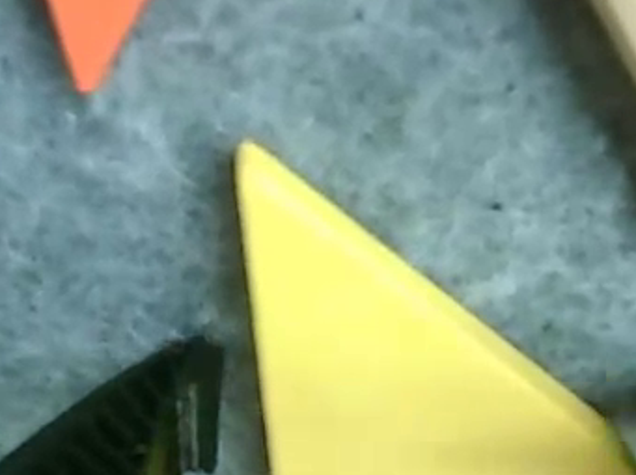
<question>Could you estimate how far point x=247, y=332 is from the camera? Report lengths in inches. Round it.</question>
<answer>4 in.</answer>
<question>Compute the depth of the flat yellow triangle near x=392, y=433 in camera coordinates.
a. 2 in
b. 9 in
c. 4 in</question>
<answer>c.</answer>
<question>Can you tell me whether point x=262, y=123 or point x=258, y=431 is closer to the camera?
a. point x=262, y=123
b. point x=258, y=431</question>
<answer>a.</answer>
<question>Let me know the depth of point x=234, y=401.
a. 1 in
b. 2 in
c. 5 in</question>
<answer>c.</answer>
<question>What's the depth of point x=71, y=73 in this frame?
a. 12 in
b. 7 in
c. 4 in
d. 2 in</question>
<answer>c.</answer>
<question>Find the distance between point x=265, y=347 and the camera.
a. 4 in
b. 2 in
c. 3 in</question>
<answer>a.</answer>
